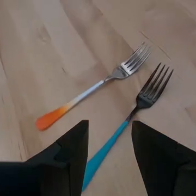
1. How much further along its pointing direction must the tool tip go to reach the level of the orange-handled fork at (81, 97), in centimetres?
11.7 centimetres.
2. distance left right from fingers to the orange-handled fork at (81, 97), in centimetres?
Left: 3.1 centimetres.
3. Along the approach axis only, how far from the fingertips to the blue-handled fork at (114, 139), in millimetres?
74 millimetres.
